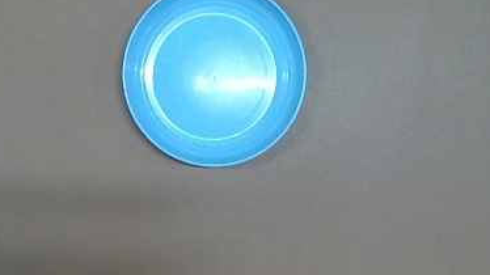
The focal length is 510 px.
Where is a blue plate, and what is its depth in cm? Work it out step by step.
Location: (214, 60)
Edge pixels: (122, 73), (305, 73)
Span in pixels = 305 - 122 = 183 px
Actual span ≈ 19.7 cm
Depth = focal length × actual span / span in pixels = 510 × 19.7 / 183 = 54.9 cm
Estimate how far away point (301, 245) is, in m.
0.590
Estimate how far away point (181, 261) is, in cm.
59.5
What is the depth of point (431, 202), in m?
0.581
